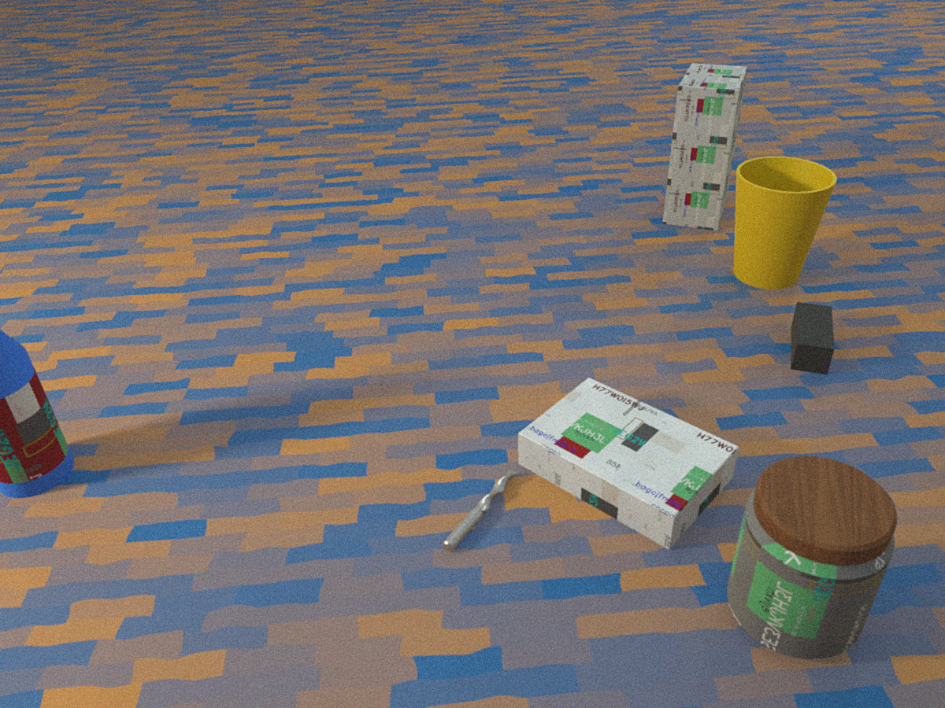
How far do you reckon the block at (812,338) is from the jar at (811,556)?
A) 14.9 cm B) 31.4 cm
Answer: B
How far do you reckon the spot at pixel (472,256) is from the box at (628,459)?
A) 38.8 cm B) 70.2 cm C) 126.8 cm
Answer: A
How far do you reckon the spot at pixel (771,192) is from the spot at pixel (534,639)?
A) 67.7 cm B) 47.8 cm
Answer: B
